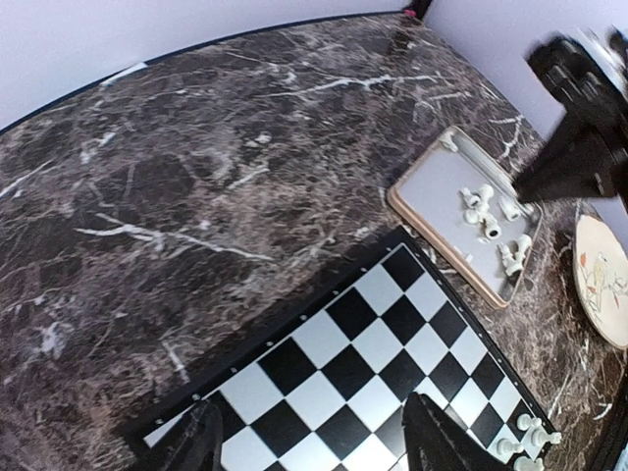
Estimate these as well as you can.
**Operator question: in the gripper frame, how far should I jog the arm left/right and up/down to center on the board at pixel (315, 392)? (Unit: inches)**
0.2 right, 4.0 down

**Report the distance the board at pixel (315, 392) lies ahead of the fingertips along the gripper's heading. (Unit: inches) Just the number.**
3.6

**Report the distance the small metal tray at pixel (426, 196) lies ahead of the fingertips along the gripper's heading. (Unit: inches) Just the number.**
10.3

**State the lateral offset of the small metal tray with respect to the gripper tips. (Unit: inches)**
4.8 right

